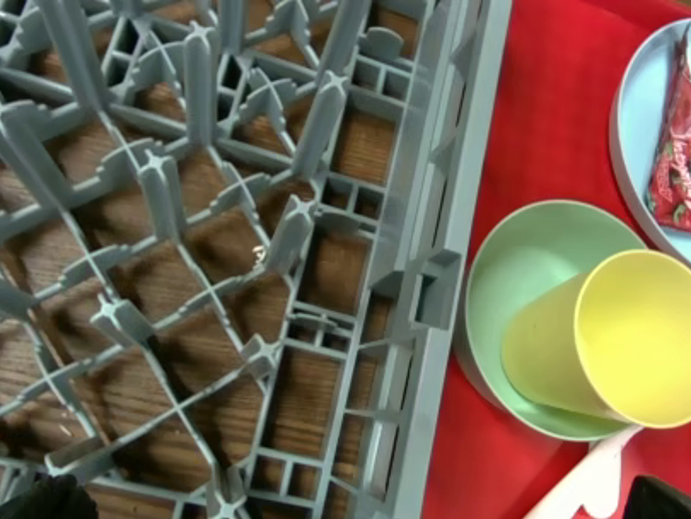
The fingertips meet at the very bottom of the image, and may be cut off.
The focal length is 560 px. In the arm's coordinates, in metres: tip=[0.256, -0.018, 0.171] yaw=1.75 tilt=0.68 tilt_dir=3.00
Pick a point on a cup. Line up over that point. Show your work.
Cup: pixel (615, 342)
Where the gripper would land: (266, 446)
Gap right in the image ~ 0.169 m
Gap up in the image ~ 0.051 m
Image right, in the arm's axes = (cos(yaw), sin(yaw)) = (cos(1.75), sin(1.75)) = (-0.178, 0.984)
Image up, in the arm's axes = (-sin(yaw), cos(yaw)) = (-0.984, -0.178)
Move = gap right * image right + gap up * image up = 0.169 * (-0.178, 0.984) + 0.051 * (-0.984, -0.178) = (-0.080, 0.157) m
New position = tip + move = (0.256, -0.018) + (-0.080, 0.157) = (0.176, 0.139) m
Distance to move = sqrt((-0.080)**2 + 0.157**2) = 0.176 m
Lined up before moving (within 0.02 m)? 0.176 >= 0.02, so no
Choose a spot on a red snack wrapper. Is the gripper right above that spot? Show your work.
Red snack wrapper: pixel (678, 205)
Where the gripper would land: (266, 446)
Gap right in the image ~ 0.249 m
Gap up in the image ~ 0.144 m
Image right, in the arm's axes = (cos(yaw), sin(yaw)) = (cos(1.75), sin(1.75)) = (-0.178, 0.984)
Image up, in the arm's axes = (-sin(yaw), cos(yaw)) = (-0.984, -0.178)
Move = gap right * image right + gap up * image up = 0.249 * (-0.178, 0.984) + 0.144 * (-0.984, -0.178) = (-0.186, 0.219) m
New position = tip + move = (0.256, -0.018) + (-0.186, 0.219) = (0.070, 0.201) m
Distance to move = sqrt((-0.186)**2 + 0.219**2) = 0.287 m
Lined up (within 0.02 m)? 0.287 >= 0.02, so no
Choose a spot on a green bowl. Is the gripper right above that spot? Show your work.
Green bowl: pixel (553, 239)
Where the gripper would land: (266, 446)
Gap right in the image ~ 0.151 m
Gap up in the image ~ 0.109 m
Image right, in the arm's axes = (cos(yaw), sin(yaw)) = (cos(1.75), sin(1.75)) = (-0.178, 0.984)
Image up, in the arm's axes = (-sin(yaw), cos(yaw)) = (-0.984, -0.178)
Move = gap right * image right + gap up * image up = 0.151 * (-0.178, 0.984) + 0.109 * (-0.984, -0.178) = (-0.134, 0.129) m
New position = tip + move = (0.256, -0.018) + (-0.134, 0.129) = (0.122, 0.111) m
Distance to move = sqrt((-0.134)**2 + 0.129**2) = 0.186 m
Lined up (within 0.02 m)? 0.186 >= 0.02, so no
